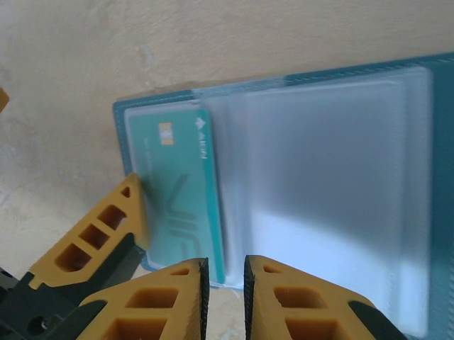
**Question:** Answer false or true: the sleeve at column 325, row 163 is to the left of the teal card at column 181, row 192.
**Answer:** false

**Question:** To put a marker next to the teal card at column 181, row 192 on the side nearest the sleeve at column 325, row 163, should it go on the right or left of the teal card at column 181, row 192 in the photo?
**Answer:** right

